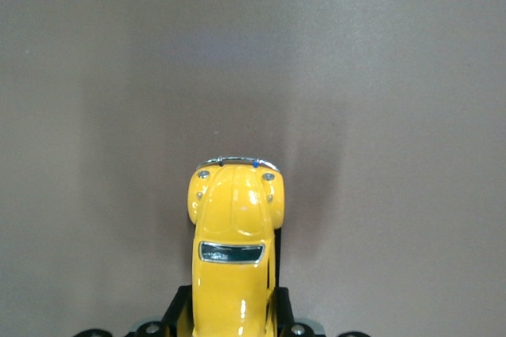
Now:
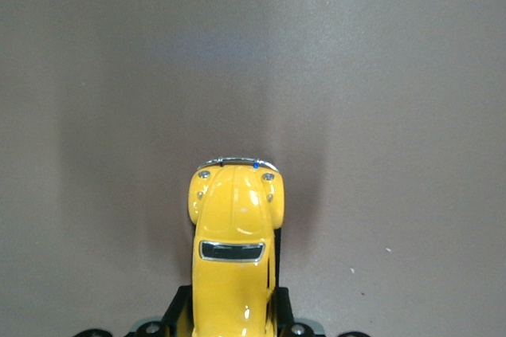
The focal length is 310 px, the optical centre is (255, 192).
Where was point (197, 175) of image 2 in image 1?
moved
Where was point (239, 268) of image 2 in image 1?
moved
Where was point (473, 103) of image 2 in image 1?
out of view
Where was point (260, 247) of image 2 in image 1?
moved
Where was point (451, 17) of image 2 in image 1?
[417, 336]
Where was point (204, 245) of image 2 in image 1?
moved
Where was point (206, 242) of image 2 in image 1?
moved
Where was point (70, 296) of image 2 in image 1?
out of view
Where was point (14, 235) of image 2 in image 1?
out of view
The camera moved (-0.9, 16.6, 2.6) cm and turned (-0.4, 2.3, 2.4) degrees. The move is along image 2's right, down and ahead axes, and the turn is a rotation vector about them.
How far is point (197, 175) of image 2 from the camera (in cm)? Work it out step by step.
Same point in image 1: it moved, so can't triangulate
Depth ≈ 14.4 cm
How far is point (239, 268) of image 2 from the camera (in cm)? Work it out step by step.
Same point in image 1: it moved, so can't triangulate
Depth ≈ 13.1 cm
